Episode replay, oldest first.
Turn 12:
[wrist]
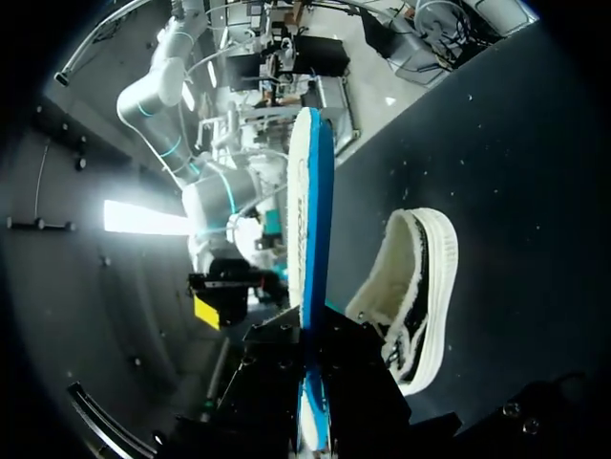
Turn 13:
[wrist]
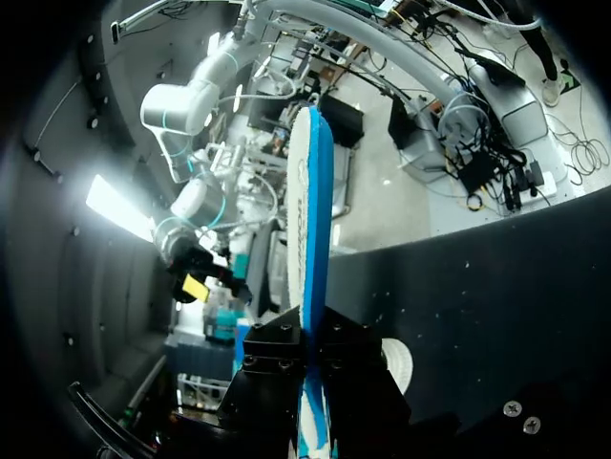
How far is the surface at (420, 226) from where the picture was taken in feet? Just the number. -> 3.5
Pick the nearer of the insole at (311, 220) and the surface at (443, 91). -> insole at (311, 220)
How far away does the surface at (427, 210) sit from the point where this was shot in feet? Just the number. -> 3.4
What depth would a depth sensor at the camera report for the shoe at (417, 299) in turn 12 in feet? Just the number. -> 0.5
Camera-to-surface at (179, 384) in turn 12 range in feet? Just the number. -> 7.1
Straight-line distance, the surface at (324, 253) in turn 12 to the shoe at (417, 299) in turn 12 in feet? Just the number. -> 0.4
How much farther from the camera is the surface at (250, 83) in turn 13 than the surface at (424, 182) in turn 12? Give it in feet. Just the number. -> 14.4
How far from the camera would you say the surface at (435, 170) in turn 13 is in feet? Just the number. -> 2.7
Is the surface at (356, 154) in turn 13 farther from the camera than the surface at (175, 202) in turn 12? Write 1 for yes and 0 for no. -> 0
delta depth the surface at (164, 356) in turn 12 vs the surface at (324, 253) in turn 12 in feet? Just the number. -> 7.1
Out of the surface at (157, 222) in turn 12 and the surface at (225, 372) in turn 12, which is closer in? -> surface at (157, 222) in turn 12
